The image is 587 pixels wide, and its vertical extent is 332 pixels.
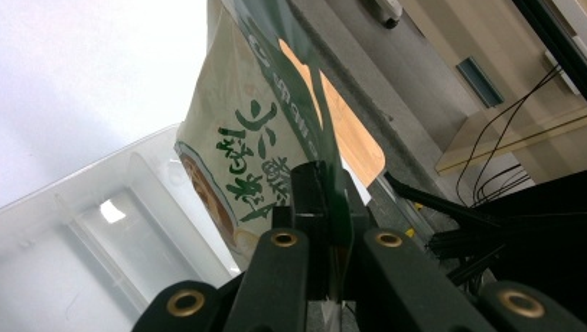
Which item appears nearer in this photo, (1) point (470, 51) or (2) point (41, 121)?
(2) point (41, 121)

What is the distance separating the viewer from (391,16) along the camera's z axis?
167.8 centimetres

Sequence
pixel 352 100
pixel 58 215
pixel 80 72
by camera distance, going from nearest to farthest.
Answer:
pixel 58 215, pixel 80 72, pixel 352 100

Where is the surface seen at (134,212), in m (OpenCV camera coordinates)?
(-0.129, 0.038, 0.252)

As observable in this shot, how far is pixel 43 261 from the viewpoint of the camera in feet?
0.70

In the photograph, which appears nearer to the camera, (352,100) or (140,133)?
(140,133)

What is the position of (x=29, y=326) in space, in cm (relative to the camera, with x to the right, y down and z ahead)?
(-17.1, 10.4, 19.8)

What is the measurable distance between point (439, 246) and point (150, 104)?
125.0 cm

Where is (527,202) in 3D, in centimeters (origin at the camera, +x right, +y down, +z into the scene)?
(74.2, 11.7, 99.6)

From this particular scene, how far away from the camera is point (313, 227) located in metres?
0.08

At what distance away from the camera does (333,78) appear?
1.37m

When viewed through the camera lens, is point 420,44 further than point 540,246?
Yes

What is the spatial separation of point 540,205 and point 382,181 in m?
0.51

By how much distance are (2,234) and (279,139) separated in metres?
0.20

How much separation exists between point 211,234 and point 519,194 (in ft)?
3.56

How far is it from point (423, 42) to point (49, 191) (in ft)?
6.71

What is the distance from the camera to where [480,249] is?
1.10 m

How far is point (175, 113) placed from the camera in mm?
298

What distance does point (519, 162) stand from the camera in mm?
1228

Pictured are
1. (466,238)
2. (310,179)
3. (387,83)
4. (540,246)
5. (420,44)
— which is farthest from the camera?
(420,44)

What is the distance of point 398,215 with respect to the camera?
1262 millimetres

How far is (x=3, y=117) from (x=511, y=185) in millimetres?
1642

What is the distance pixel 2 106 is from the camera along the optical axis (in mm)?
231
